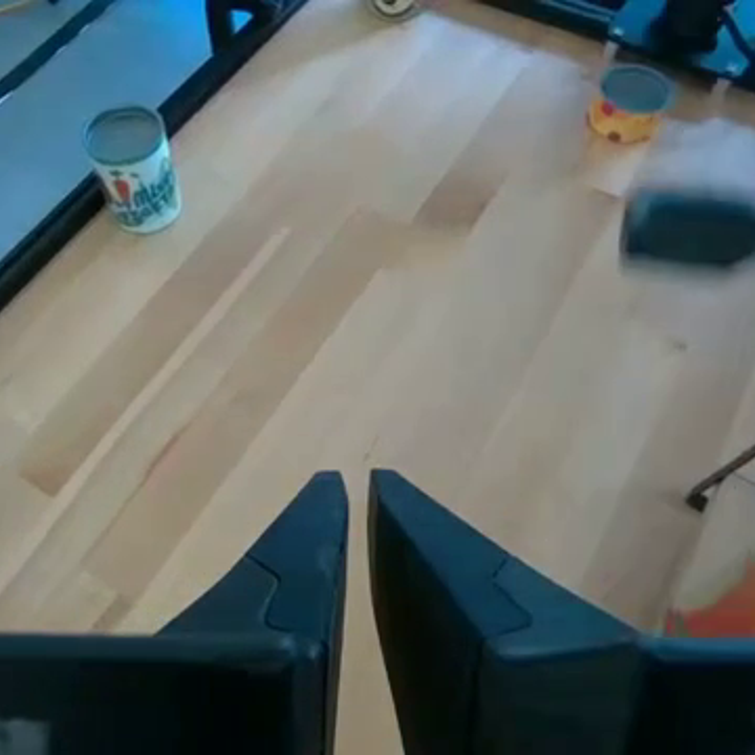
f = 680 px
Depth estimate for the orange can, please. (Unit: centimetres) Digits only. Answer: 59.7
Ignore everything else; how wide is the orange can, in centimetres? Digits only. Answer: 5.6
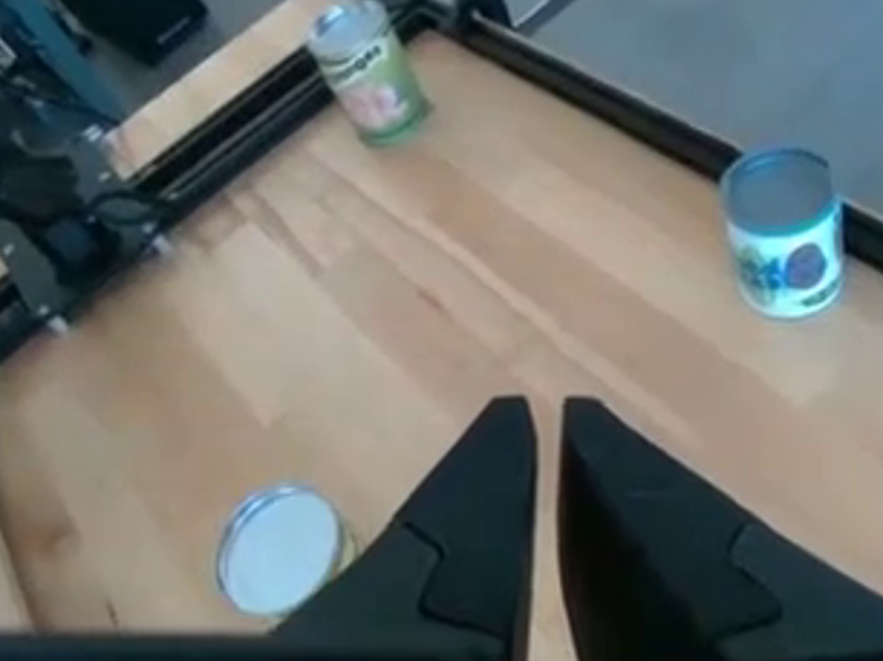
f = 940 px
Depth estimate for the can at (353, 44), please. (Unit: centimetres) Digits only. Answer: 72.3
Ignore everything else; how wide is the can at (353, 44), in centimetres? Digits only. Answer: 6.4
